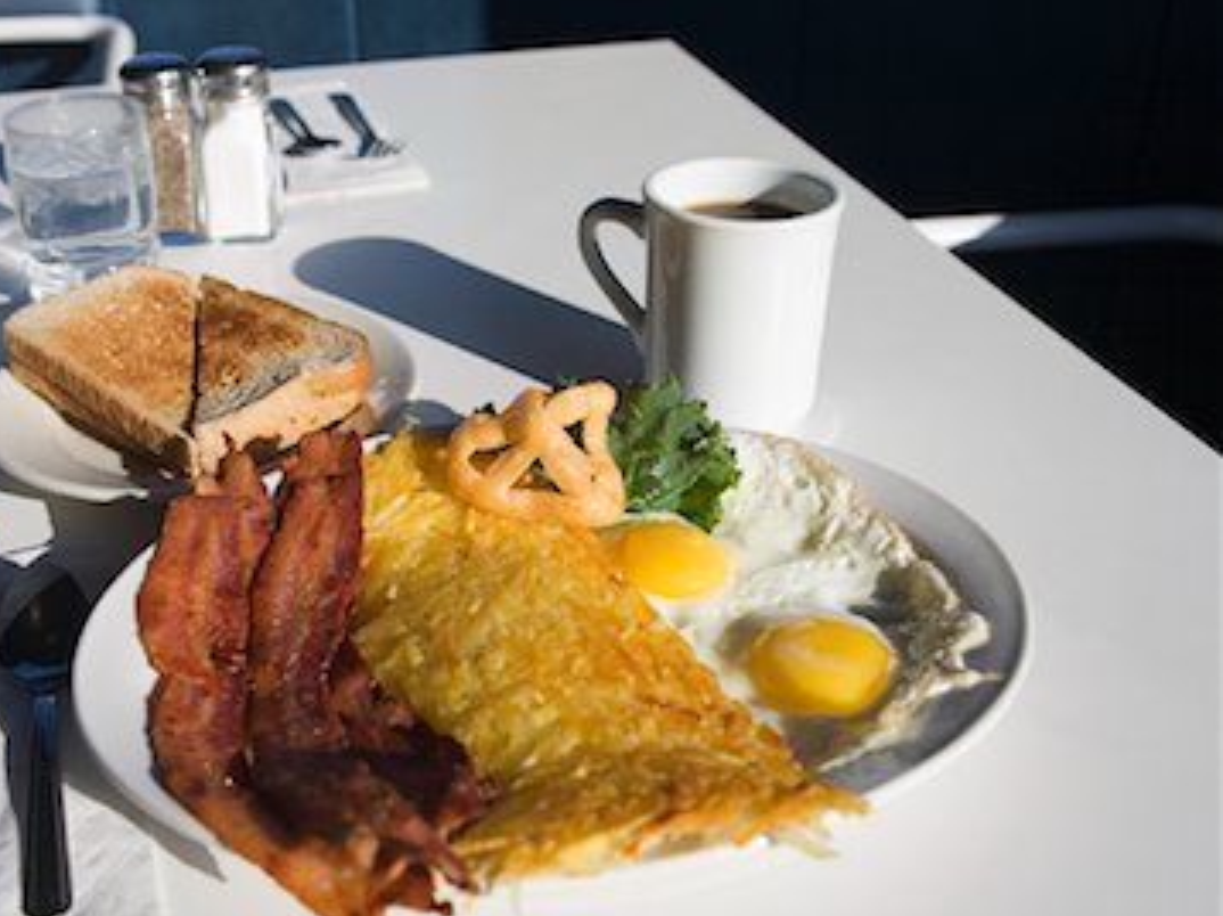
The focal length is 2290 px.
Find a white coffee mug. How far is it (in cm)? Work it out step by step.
Location: (729, 281)
Opposite edges: (688, 162), (777, 428)
Span in pixels = sqrt((777 - 688)**2 + (428 - 162)**2) = 280 px
Actual span ~ 10.7 cm
Depth = focal length * actual span / span in pixels = 2290 * 10.7 / 280 = 87.5 cm
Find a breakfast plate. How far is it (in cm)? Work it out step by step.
Location: (869, 774)
Opposite edges: (76, 712), (1026, 623)
Span in pixels = sqrt((1026 - 76)**2 + (712 - 623)**2) = 954 px
Actual span ~ 29.1 cm
Depth = focal length * actual span / span in pixels = 2290 * 29.1 / 954 = 69.9 cm
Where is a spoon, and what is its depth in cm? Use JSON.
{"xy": [46, 685], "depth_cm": 73.4}
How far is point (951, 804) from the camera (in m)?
0.698
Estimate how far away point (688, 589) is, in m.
0.750
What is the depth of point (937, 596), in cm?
73.7
